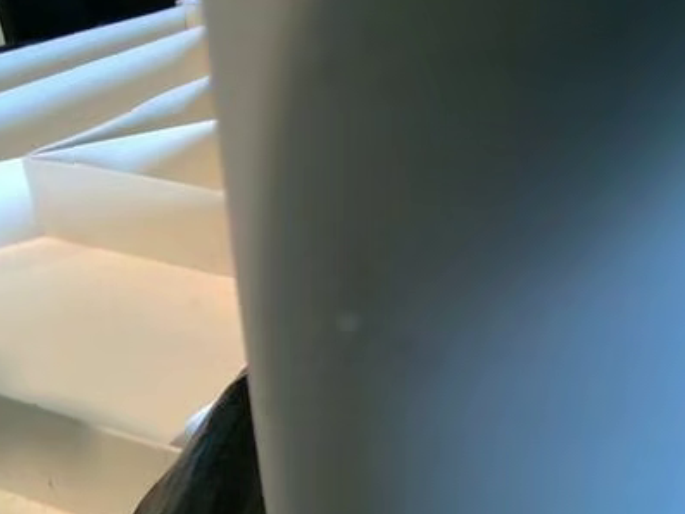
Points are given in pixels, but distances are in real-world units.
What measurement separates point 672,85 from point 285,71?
26 mm

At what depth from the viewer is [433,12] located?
0.044 meters

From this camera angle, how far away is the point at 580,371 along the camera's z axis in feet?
0.155

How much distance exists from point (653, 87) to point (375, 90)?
0.058 ft

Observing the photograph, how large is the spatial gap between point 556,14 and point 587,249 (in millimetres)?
15

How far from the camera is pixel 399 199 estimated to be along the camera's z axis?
4.8 cm

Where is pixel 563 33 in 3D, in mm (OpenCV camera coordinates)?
(13, -13, 41)

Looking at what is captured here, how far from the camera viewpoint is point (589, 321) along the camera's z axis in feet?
0.151

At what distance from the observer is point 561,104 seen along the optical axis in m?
0.042

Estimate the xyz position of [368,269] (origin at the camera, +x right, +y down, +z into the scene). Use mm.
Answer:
(2, 1, 51)

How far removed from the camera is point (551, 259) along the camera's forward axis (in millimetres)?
45

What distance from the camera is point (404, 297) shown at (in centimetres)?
5.0

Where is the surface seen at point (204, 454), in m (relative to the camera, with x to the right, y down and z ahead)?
(-0.013, 0.019, 0.066)

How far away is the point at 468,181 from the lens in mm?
46

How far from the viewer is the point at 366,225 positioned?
50 mm
